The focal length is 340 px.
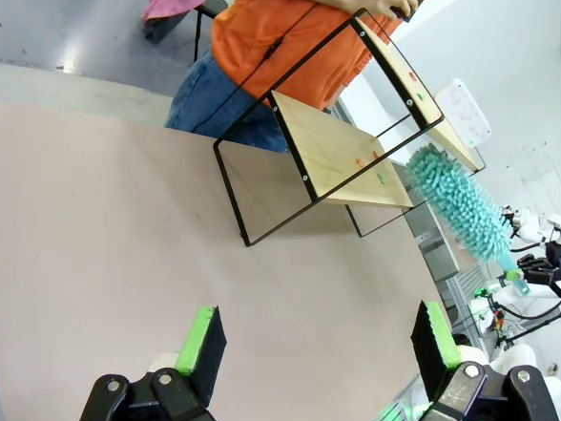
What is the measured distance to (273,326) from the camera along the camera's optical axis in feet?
1.77

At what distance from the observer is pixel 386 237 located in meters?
1.08

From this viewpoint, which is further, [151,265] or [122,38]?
[122,38]

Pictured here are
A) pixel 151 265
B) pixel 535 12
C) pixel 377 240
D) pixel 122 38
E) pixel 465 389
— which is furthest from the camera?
pixel 535 12

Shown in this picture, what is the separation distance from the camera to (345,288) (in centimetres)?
74.7

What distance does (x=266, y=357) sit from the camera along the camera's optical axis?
492mm

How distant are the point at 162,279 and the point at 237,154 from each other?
1.174 feet

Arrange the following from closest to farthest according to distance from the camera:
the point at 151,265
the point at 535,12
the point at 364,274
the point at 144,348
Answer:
the point at 144,348
the point at 151,265
the point at 364,274
the point at 535,12

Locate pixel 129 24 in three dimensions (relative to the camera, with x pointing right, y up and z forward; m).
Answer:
(-0.899, 1.112, 1.709)

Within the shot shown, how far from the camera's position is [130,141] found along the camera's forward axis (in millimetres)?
529

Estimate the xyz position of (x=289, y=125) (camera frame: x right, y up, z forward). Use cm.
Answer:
(1.4, 14.0, 55.5)

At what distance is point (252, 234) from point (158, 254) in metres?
0.20

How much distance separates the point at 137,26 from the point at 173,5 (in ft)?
1.65

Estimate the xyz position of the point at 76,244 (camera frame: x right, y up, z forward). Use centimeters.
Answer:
(-25.4, -3.9, 37.7)

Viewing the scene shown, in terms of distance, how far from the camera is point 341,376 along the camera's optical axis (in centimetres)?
57.7

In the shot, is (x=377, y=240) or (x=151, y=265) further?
(x=377, y=240)

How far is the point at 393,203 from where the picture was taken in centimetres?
68.5

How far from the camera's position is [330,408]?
515 mm

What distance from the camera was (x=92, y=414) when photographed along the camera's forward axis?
74 mm

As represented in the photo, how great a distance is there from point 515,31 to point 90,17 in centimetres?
346.1

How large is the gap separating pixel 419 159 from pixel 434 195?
0.234 feet

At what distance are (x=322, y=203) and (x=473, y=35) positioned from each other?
105.69 inches

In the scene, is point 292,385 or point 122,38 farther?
point 122,38
